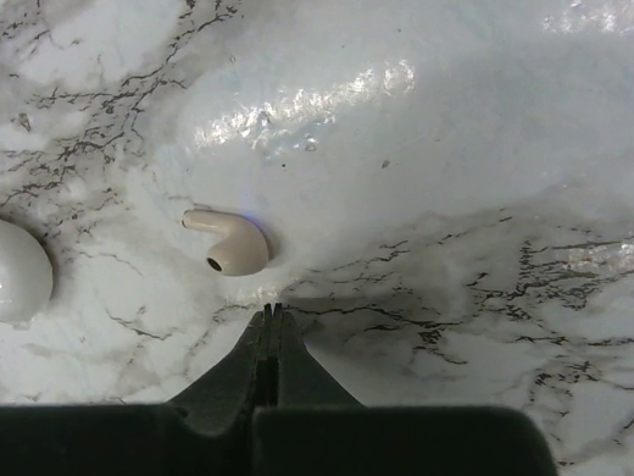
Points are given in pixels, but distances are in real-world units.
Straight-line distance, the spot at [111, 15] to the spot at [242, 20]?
As the crow flies, the spot at [111, 15] to the spot at [242, 20] is 46 mm.
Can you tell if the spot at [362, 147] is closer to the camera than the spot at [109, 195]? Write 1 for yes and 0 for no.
1
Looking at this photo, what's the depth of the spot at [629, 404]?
The spot at [629, 404] is at a depth of 119 mm.
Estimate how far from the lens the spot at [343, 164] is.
The spot at [343, 164] has a depth from the camera of 130 mm.
